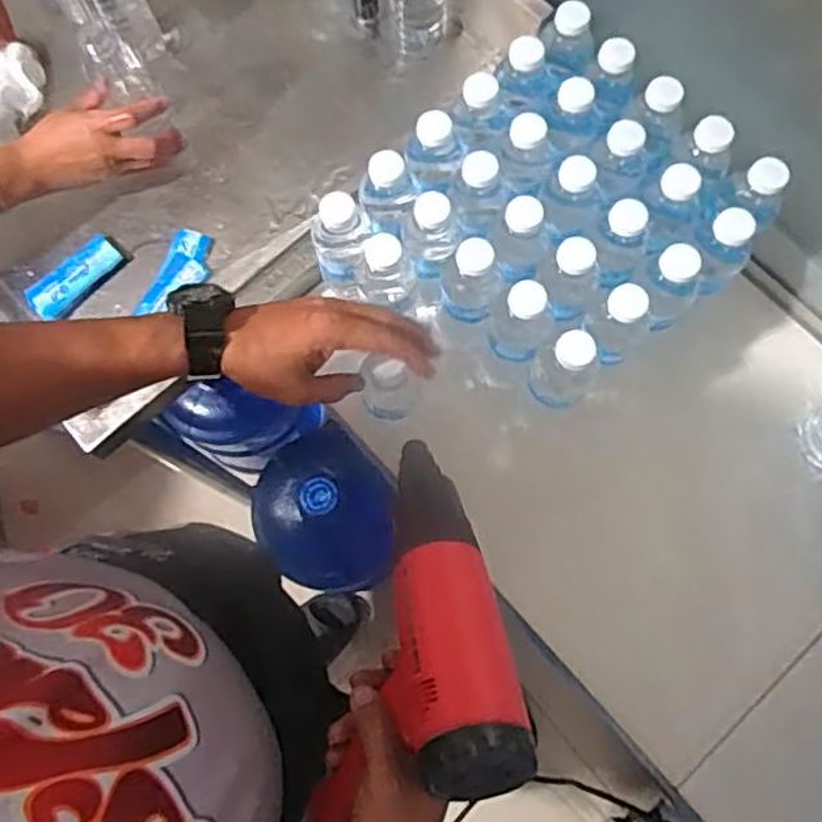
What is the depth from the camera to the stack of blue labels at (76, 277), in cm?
79.6
